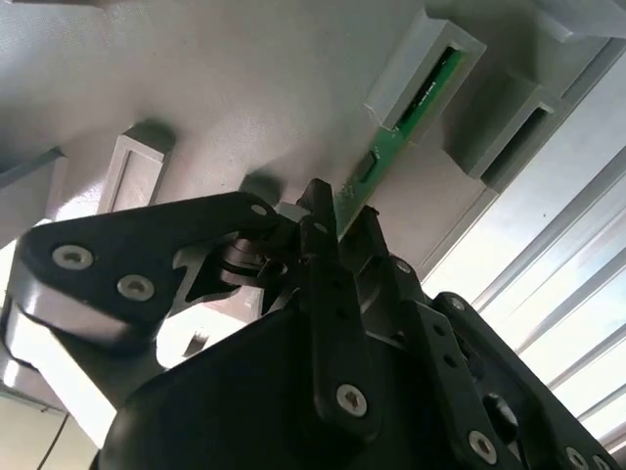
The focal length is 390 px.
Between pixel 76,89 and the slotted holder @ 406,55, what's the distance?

12.0cm

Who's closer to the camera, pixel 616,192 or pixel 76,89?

pixel 76,89

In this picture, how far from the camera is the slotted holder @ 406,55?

12.7cm

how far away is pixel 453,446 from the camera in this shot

6.5cm

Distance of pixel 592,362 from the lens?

22.1cm

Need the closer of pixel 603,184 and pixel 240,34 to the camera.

pixel 240,34

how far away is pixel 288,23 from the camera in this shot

13.1cm

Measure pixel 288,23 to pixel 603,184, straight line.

14.7cm

